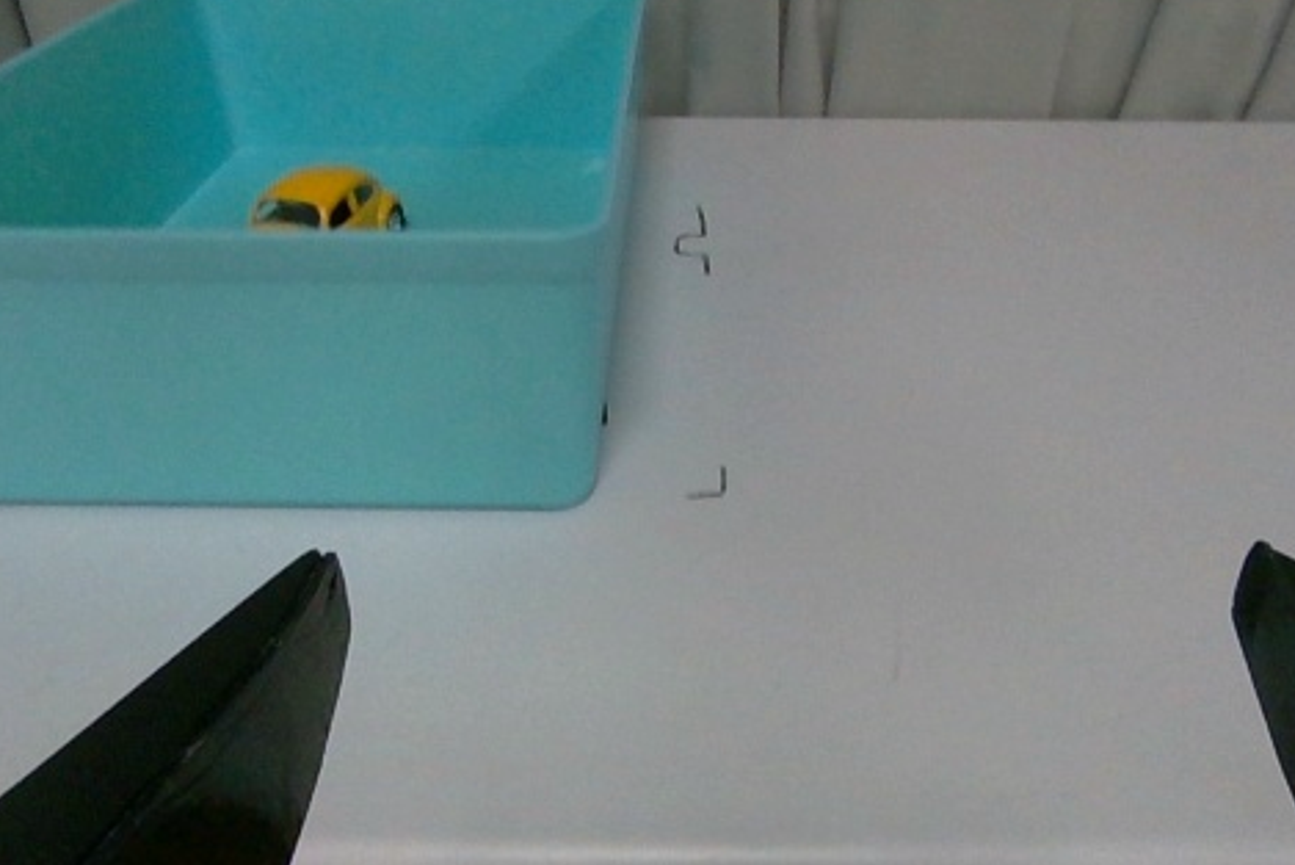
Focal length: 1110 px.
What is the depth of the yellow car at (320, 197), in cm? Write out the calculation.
Actual size ≈ 6.2 cm
Endpoints: (260, 197), (396, 197)
Size in pixels = 396 - 260 = 136 px
Depth = focal length * actual size / size in pixels = 1110 * 6.2 / 136 = 50.6 cm
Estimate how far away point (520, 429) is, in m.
0.345
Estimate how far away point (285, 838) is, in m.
0.089
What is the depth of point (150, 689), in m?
0.078
